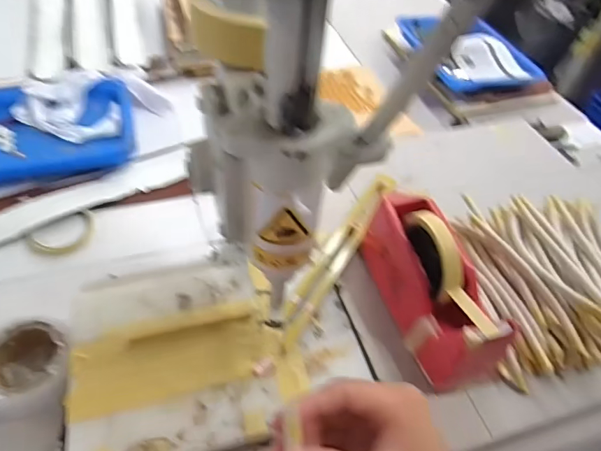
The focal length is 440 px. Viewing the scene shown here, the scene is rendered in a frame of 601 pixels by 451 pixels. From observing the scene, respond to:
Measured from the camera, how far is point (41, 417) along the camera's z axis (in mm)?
422

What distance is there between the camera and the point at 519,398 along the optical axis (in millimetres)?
445

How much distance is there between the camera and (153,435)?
395 mm

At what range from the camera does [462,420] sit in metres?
0.435

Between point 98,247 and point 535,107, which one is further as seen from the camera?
point 535,107

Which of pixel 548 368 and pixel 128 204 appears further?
pixel 128 204

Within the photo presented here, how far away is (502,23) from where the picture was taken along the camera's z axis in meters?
2.309

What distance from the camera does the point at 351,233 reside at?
22.25 inches

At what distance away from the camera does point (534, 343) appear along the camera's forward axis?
45.8 cm

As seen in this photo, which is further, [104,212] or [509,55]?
[509,55]

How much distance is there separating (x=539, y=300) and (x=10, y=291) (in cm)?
62.7

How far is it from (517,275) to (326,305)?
214 millimetres

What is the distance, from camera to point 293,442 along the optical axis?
24.2 centimetres

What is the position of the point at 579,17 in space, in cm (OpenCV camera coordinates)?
(112.2, -83.5, 185.7)

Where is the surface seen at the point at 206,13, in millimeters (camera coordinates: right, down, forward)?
(-69, -155, 323)

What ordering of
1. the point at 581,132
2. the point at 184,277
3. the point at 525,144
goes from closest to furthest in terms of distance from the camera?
the point at 184,277 → the point at 525,144 → the point at 581,132

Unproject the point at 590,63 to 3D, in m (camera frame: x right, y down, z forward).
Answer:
(1.114, -0.621, 1.768)

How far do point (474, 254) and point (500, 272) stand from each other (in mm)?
35

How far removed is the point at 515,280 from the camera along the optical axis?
497 mm

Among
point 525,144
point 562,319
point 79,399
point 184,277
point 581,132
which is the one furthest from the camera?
point 581,132

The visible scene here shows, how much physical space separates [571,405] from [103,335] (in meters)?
0.478

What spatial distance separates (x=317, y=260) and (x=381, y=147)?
20.6cm

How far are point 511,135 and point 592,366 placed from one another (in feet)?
1.377
